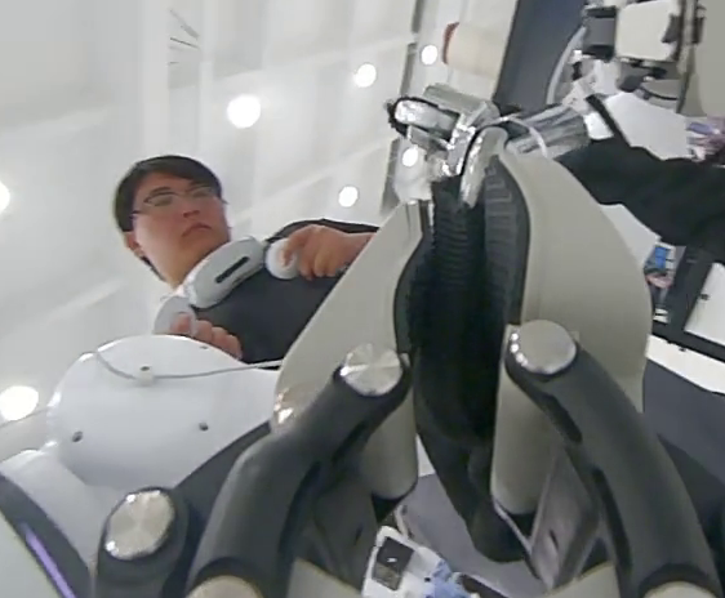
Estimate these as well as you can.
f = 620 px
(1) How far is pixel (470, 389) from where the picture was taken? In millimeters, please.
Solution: ~115 mm.
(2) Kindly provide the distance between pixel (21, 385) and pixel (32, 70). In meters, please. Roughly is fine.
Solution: ~1.56 m.
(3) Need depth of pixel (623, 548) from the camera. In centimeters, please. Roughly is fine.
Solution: ~6 cm.
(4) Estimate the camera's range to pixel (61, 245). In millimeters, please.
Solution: ~3323 mm.
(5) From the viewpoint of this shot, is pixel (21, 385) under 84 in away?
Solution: No.
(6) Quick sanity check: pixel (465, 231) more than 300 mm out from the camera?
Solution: No.
